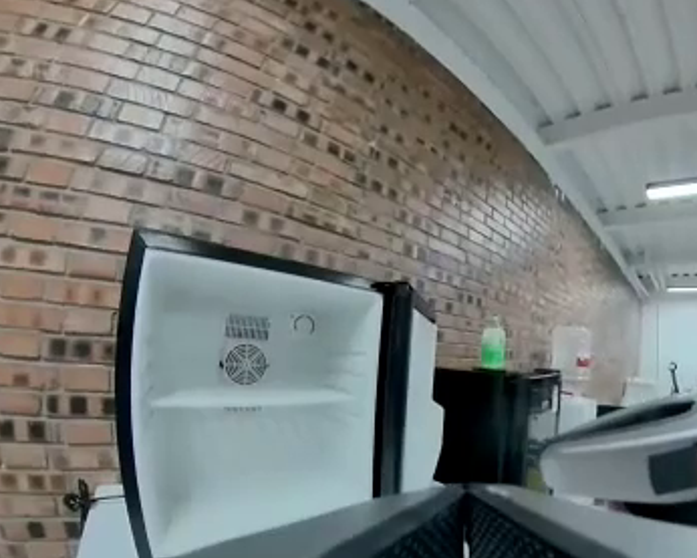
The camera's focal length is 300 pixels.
(1) Point x=526, y=329 is it farther from camera than point x=424, y=216? Write 1 for yes and 0 for no.
Solution: 1
(2) Can you tell how far point x=643, y=176 is from the camera? Give it in centimeters. Digits only.
Solution: 197.3
(3) Based on this photo, what's the distance between point x=548, y=381 and point x=293, y=158? Give it in centimeters. Digits only.
Solution: 110.4
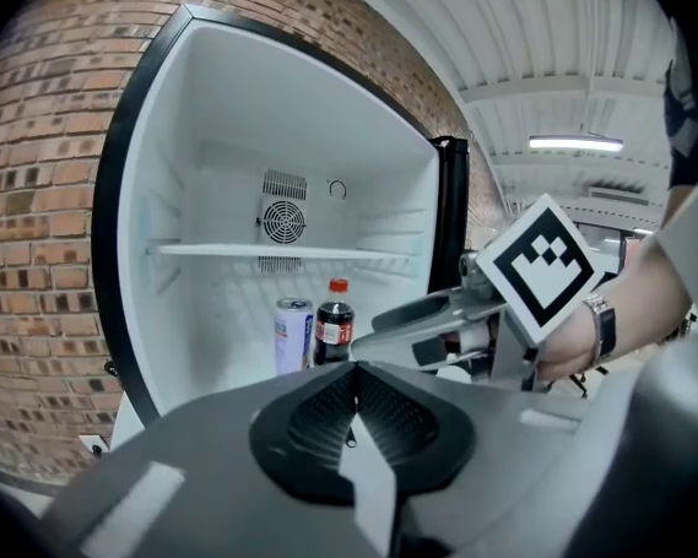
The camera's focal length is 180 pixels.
(4) Point x=461, y=191 is it farther from camera than point x=445, y=131? Write 1 for yes and 0 for no.
Solution: 0
(5) Can you tell how far point x=450, y=332 is from the camera? Give it in centimeters. Digits only.
Solution: 11.4
(6) Based on this photo, what's the distance between point x=398, y=198 and point x=450, y=332? Give it in centimeters. Digits only.
Solution: 29.9
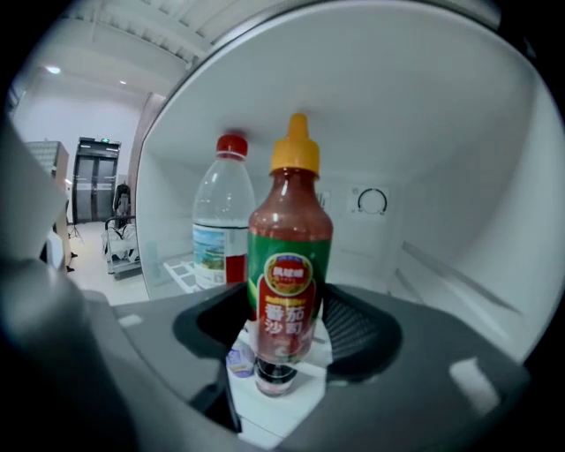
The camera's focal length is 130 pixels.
(7) Point x=380, y=251 is it farther from camera than point x=282, y=150? Write 1 for yes and 0 for no.
Solution: 1
(8) Can you tell how far point x=282, y=297 is from the camera? Give it in centimeters. Digits only.
Solution: 6.5
(9) Based on this photo, what's the distance between point x=350, y=262 and point x=186, y=167? Give it in centimeters. Digits only.
Solution: 33.5
